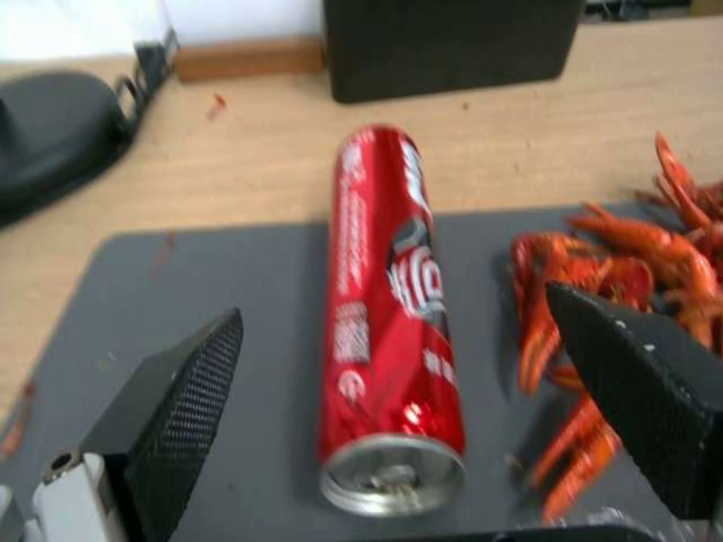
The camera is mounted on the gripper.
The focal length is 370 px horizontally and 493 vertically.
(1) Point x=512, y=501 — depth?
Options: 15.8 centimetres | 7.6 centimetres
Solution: 15.8 centimetres
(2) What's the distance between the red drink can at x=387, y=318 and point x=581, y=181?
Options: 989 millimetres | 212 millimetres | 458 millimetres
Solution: 212 millimetres
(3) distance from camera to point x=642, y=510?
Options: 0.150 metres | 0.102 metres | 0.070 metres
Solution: 0.150 metres
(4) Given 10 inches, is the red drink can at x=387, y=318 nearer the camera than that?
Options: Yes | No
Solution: Yes
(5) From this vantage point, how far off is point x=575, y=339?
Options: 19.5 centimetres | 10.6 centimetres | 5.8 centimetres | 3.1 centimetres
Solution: 10.6 centimetres
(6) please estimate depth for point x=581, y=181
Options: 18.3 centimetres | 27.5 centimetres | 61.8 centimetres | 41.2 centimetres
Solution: 27.5 centimetres
